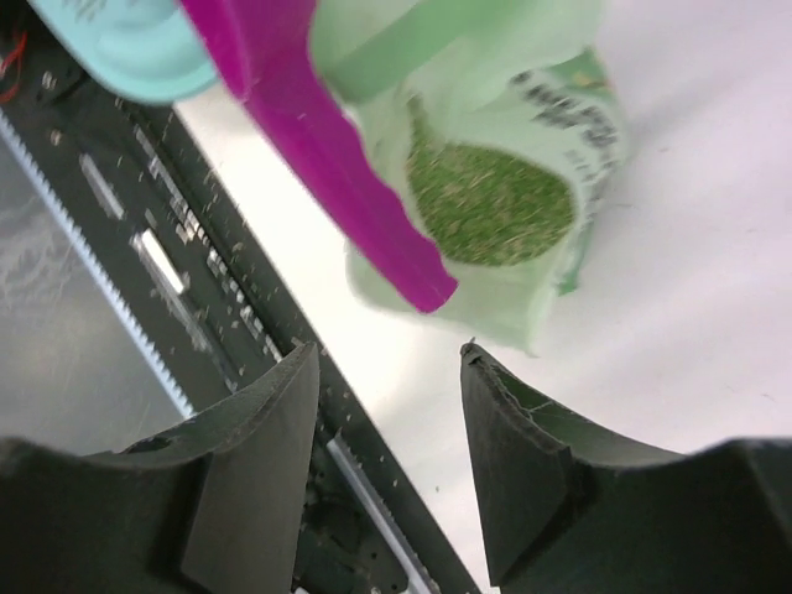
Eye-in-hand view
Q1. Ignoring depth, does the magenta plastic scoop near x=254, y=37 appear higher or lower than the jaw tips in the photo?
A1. In the photo, the magenta plastic scoop near x=254, y=37 appears higher than the jaw tips.

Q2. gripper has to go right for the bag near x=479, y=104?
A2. Yes

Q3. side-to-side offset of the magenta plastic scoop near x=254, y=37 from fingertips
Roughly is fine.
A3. I'd say 33 millimetres left.

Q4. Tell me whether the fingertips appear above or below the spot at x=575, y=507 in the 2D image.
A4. In the 2D image, the fingertips are above the spot at x=575, y=507.

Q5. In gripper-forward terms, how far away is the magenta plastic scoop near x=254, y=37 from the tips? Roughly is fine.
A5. 44 millimetres in the pointing direction.

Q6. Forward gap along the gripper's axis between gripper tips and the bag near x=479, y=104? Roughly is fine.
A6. Something like 121 millimetres.

